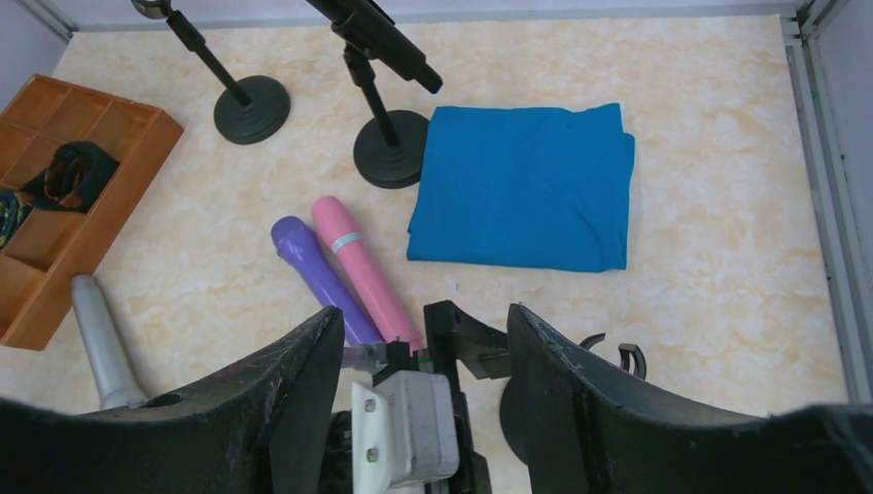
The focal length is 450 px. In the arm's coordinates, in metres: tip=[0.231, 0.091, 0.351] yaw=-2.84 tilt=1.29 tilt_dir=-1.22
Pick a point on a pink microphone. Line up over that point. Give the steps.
Pink microphone: pixel (338, 228)
Spot straight below the gripper: (481, 404)
Gap right in the image ≈ -0.153 m
Gap up in the image ≈ 0.187 m
Image right, in the arm's axes = (cos(yaw), sin(yaw)) = (cos(-2.84), sin(-2.84)) = (-0.955, -0.297)
Image up, in the arm's axes = (-sin(yaw), cos(yaw)) = (0.297, -0.955)
Move = gap right * image right + gap up * image up = -0.153 * (-0.955, -0.297) + 0.187 * (0.297, -0.955) = (0.202, -0.133) m
Goal = tip + move = (0.231, 0.091) + (0.202, -0.133) = (0.433, -0.042) m
Distance to move = sqrt(0.202^2 + (-0.133)^2) = 0.242 m
Already lined up (within 0.02 m)? 0.242 >= 0.02, so no
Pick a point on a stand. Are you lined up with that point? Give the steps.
Stand: pixel (389, 143)
Spot straight below the gripper: (481, 404)
Gap right in the image ≈ -0.101 m
Gap up in the image ≈ 0.307 m
Image right, in the arm's axes = (cos(yaw), sin(yaw)) = (cos(-2.84), sin(-2.84)) = (-0.955, -0.297)
Image up, in the arm's axes = (-sin(yaw), cos(yaw)) = (0.297, -0.955)
Move = gap right * image right + gap up * image up = -0.101 * (-0.955, -0.297) + 0.307 * (0.297, -0.955) = (0.188, -0.263) m
Goal = tip + move = (0.231, 0.091) + (0.188, -0.263) = (0.419, -0.172) m
Distance to move = sqrt(0.188^2 + (-0.263)^2) = 0.323 m
Lined up (within 0.02 m)? 0.323 >= 0.02, so no
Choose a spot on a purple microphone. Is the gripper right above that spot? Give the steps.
Purple microphone: pixel (299, 249)
Spot straight below the gripper: (481, 404)
Gap right in the image ≈ -0.197 m
Gap up in the image ≈ 0.164 m
Image right, in the arm's axes = (cos(yaw), sin(yaw)) = (cos(-2.84), sin(-2.84)) = (-0.955, -0.297)
Image up, in the arm's axes = (-sin(yaw), cos(yaw)) = (0.297, -0.955)
Move = gap right * image right + gap up * image up = -0.197 * (-0.955, -0.297) + 0.164 * (0.297, -0.955) = (0.237, -0.098) m
Goal = tip + move = (0.231, 0.091) + (0.237, -0.098) = (0.468, -0.007) m
Distance to move = sqrt(0.237^2 + (-0.098)^2) = 0.256 m
Lined up (within 0.02 m)? 0.256 >= 0.02, so no
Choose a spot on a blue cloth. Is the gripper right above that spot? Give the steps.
Blue cloth: pixel (522, 205)
Spot straight below the gripper: (481, 404)
Gap right in the image ≈ 0.056 m
Gap up in the image ≈ 0.212 m
Image right, in the arm's axes = (cos(yaw), sin(yaw)) = (cos(-2.84), sin(-2.84)) = (-0.955, -0.297)
Image up, in the arm's axes = (-sin(yaw), cos(yaw)) = (0.297, -0.955)
Move = gap right * image right + gap up * image up = 0.056 * (-0.955, -0.297) + 0.212 * (0.297, -0.955) = (0.009, -0.219) m
Goal = tip + move = (0.231, 0.091) + (0.009, -0.219) = (0.240, -0.128) m
Distance to move = sqrt(0.009^2 + (-0.219)^2) = 0.219 m
Lined up (within 0.02 m)? 0.219 >= 0.02, so no
